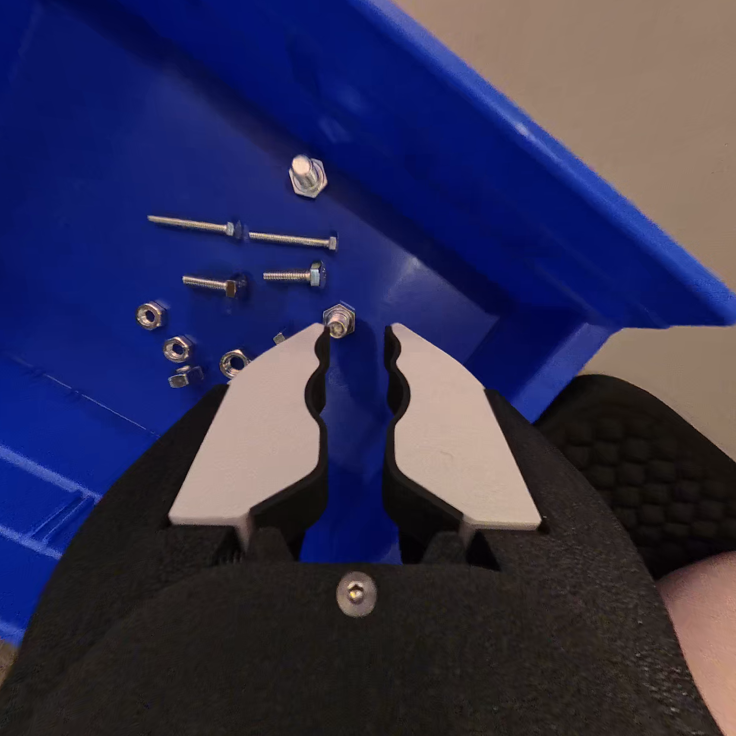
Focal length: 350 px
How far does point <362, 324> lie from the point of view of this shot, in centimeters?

~19.0 cm.

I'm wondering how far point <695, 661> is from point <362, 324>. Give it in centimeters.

~24.6 cm.

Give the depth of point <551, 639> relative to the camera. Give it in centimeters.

~4.8 cm.

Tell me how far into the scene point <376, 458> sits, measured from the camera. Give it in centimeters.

~21.7 cm.

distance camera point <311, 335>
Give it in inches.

~4.6 in.

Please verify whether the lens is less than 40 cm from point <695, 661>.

Yep.

